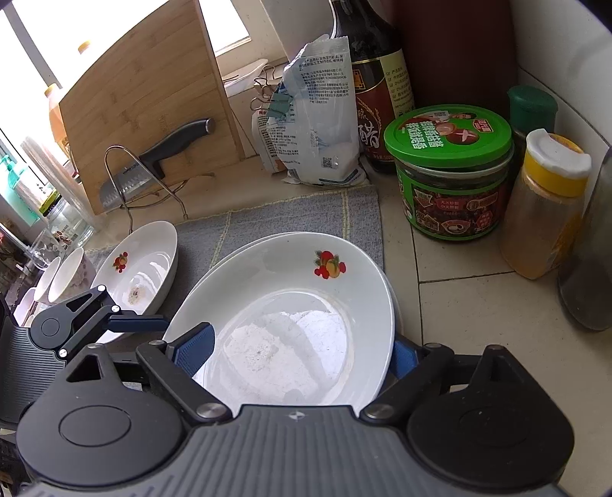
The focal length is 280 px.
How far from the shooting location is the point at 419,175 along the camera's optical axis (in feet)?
0.571

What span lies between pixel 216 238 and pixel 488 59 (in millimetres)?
341

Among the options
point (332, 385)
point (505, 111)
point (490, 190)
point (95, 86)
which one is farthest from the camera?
point (95, 86)

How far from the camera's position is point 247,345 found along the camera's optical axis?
17.4 cm

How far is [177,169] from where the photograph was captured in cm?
33.9

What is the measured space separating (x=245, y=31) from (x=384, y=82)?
32.2cm

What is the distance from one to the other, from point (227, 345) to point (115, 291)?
25.9 centimetres

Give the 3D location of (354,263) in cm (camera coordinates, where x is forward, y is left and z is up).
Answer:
(16.0, -3.4, -0.2)

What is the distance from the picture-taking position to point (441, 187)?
0.547ft

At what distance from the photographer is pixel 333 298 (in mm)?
168

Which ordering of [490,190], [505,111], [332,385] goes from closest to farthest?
1. [332,385]
2. [490,190]
3. [505,111]

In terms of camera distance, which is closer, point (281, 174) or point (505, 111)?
point (505, 111)

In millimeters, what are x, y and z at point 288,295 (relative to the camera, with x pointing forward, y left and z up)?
(185, 5, -23)

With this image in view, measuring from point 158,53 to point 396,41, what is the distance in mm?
282

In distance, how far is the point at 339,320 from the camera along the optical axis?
6.23 inches

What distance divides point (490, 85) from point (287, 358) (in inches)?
10.93

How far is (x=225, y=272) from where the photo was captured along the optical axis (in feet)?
0.658

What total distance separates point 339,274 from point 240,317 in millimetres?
75

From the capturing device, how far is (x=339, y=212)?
27.1 centimetres

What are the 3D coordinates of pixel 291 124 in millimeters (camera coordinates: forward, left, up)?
(266, 4, 138)

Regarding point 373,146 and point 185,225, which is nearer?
point 373,146

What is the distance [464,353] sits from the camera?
15.3cm
